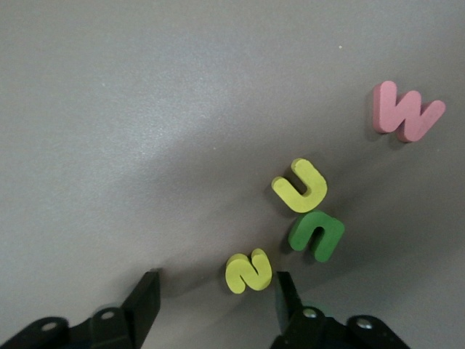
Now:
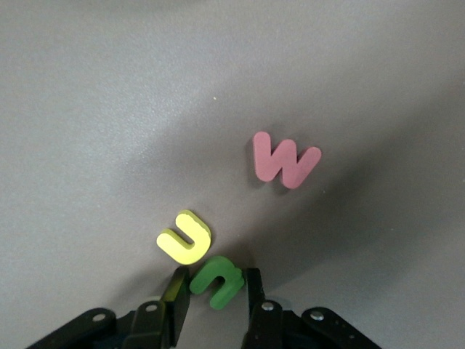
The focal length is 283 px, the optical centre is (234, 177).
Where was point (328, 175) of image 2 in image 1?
[445, 132]
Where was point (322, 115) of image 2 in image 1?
[445, 71]
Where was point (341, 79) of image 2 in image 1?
out of view
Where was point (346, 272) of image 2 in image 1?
[456, 236]
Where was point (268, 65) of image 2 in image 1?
[395, 17]
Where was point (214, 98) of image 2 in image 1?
[340, 46]
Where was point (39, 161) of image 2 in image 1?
[162, 99]
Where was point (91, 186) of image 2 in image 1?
[209, 128]
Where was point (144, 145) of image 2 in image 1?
[266, 89]
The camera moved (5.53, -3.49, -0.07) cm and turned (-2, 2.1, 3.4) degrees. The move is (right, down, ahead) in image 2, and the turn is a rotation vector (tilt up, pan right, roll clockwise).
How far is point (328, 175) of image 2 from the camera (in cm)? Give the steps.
Same point in image 1: (445, 132)
Lens distortion: small
With the camera's turn undone = (445, 132) rotated by (2, -2.1, -3.4) degrees = (427, 111)
Disparity in x = 427 - 328 = 99 px
Pixels from centre = 427 - 234 = 193 px
Depth = (focal length * move right - pixels from centre * move ahead) / disparity = (283 * 5.53 - 193 * (-0.07)) / 99 = (1564.99 - (-13.51)) / 99 = 1578.5 / 99 = 15.9 cm
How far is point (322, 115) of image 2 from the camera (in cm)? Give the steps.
Same point in image 1: (445, 71)
Lens distortion: small
With the camera's turn undone = (445, 71) rotated by (2, -2.1, -3.4) degrees = (425, 51)
Disparity in x = 425 - 322 = 103 px
Pixels from centre = 425 - 234 = 191 px
Depth = (focal length * move right - pixels from centre * move ahead) / disparity = (283 * 5.53 - 191 * (-0.07)) / 103 = (1564.99 - (-13.37)) / 103 = 1578.36 / 103 = 15.3 cm
